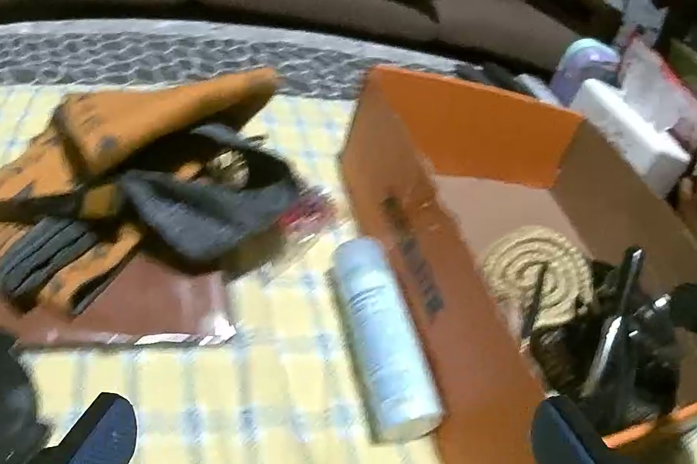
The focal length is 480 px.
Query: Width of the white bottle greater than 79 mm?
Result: no
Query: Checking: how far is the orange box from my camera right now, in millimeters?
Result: 279 mm.
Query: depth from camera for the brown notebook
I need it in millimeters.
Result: Approximately 236 mm.
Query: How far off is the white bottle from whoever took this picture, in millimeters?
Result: 241 mm from the camera.
